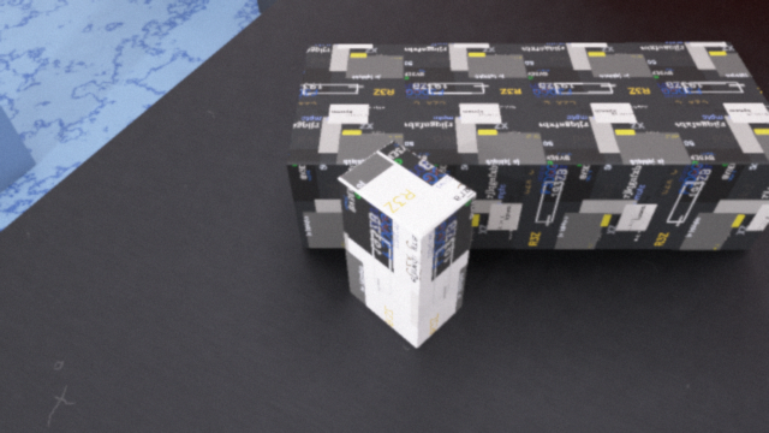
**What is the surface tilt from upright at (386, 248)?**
0°

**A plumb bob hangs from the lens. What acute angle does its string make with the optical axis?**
42°

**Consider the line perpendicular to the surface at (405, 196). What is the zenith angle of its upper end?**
0°

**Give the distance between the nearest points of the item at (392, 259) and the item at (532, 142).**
5 mm

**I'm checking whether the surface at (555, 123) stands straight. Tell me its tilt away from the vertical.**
90°

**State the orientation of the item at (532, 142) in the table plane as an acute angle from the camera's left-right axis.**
1°

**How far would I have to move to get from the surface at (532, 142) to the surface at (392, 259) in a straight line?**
84 mm

